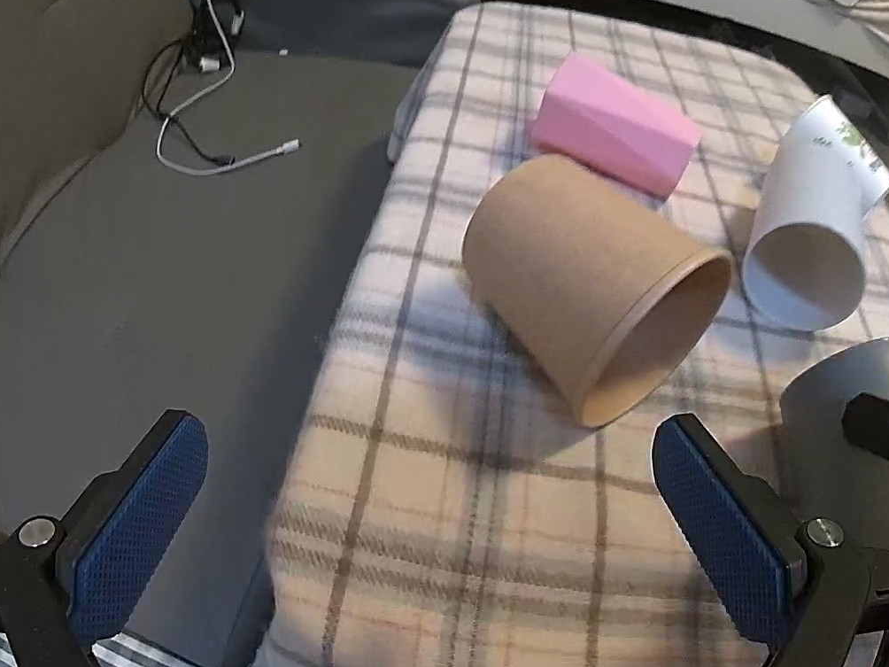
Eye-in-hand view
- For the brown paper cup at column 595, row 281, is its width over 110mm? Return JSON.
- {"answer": false}
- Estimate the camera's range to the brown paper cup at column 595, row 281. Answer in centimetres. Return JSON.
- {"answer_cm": 17.9}
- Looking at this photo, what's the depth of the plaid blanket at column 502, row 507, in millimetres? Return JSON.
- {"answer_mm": 194}
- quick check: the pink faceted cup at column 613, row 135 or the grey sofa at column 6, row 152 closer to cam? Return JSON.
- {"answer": "pink faceted cup"}
